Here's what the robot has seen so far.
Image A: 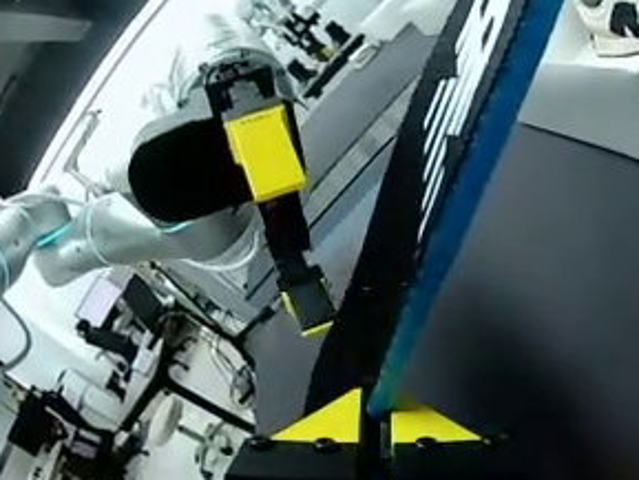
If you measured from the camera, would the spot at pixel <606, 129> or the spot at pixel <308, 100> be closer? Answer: spot at pixel <606, 129>
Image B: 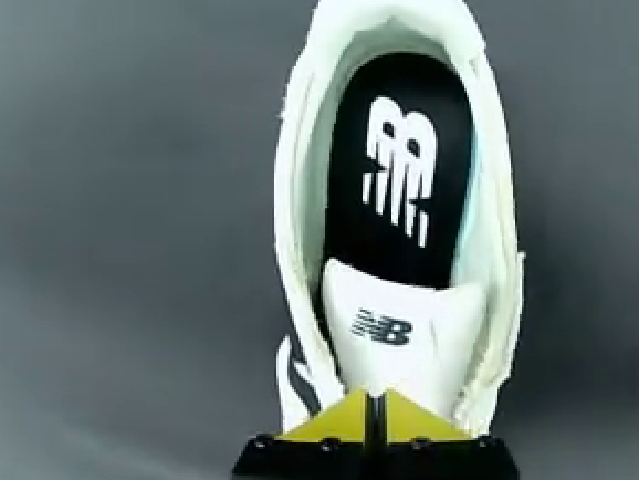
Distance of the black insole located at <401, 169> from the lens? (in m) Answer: 0.18
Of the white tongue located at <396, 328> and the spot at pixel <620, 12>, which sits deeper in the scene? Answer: spot at pixel <620, 12>
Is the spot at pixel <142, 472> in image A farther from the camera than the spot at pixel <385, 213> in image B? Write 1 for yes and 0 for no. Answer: 1
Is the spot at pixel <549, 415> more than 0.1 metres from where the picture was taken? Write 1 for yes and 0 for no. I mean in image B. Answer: 1
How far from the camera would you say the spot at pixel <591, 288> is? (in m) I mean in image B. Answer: 0.22
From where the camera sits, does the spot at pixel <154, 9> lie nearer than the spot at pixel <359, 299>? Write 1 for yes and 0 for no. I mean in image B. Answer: 0
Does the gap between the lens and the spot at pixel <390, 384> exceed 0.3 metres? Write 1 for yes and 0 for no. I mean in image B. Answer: 0
